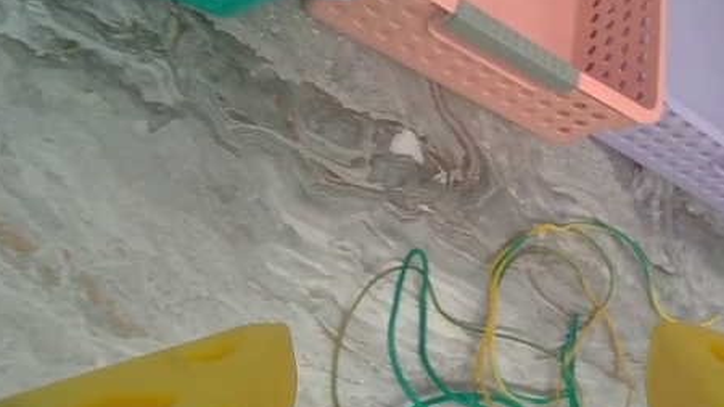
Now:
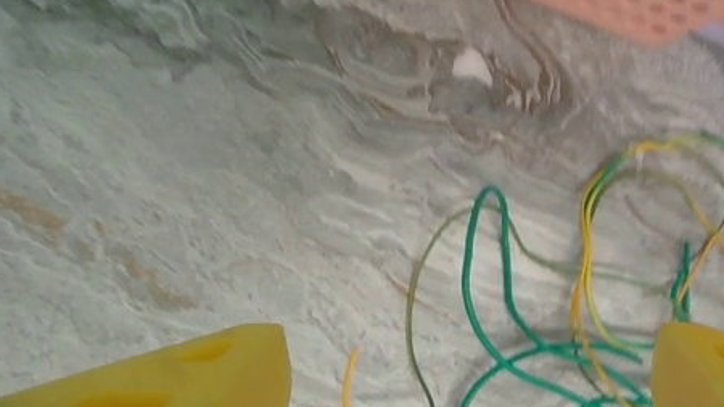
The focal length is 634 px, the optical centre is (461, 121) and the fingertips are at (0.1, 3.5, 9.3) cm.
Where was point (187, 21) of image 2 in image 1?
[167, 81]
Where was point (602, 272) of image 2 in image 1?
[504, 334]
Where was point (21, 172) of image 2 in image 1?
[2, 199]
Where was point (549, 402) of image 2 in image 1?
out of view
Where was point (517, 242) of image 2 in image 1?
[433, 301]
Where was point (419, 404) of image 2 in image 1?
out of view
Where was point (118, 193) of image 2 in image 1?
[87, 226]
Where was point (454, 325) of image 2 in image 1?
[373, 371]
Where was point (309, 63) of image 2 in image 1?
[269, 128]
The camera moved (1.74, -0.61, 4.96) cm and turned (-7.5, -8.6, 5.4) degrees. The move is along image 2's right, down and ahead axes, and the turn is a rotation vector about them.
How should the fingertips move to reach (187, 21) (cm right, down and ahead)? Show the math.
Match in image 1: (167, 81)
Lens distortion: small
Corrected for the turn = (167, 81) rotated by (7.5, 8.6, -5.4) degrees = (267, 24)
Shift in x = 267 - 187 = 80 px
Pixels from centre = 267 - 461 = -194 px
Depth = (focal length · move right - pixels from centre · move ahead) / shift = (634 · 1.74 - (-194) · 4.96) / 80 = (1103.16 - (-962.24)) / 80 = 2065.4 / 80 = 25.8 cm
Right of the camera = (x - centre x) · depth / focal length = (187 - 461) · 25.8 / 634 = -11.2 cm
Down from the camera = (y - centre y) · depth / focal length = (21 - 121) · 25.8 / 634 = -4.1 cm
Offset = (right, down, depth) - fingertips = (-11.2, -4.1, 25.8) - (0.1, 3.5, 9.3) = (-11.3, -7.6, 16.5) cm
Between the fingers? no
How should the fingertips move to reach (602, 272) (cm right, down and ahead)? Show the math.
Match in image 1: (504, 334)
Lens distortion: small
Corrected for the turn = (504, 334) rotated by (7.5, 8.6, -5.4) degrees = (614, 240)
Shift in y = 240 - 272 = -32 px
Pixels from centre = 240 - 121 = 119 px
Depth = (focal length · move down - pixels from centre · move ahead) / shift = (634 · (-0.61) - 119 · 4.96) / (-32) = (-386.74 - 590.24) / (-32) = -976.98 / (-32) = 30.5 cm
Right of the camera = (x - centre x) · depth / focal length = (602 - 461) · 30.5 / 634 = 6.8 cm
Down from the camera = (y - centre y) · depth / focal length = (272 - 121) · 30.5 / 634 = 7.3 cm
Offset = (right, down, depth) - fingertips = (6.8, 7.3, 30.5) - (0.1, 3.5, 9.3) = (6.7, 3.8, 21.2) cm
Between the fingers? no
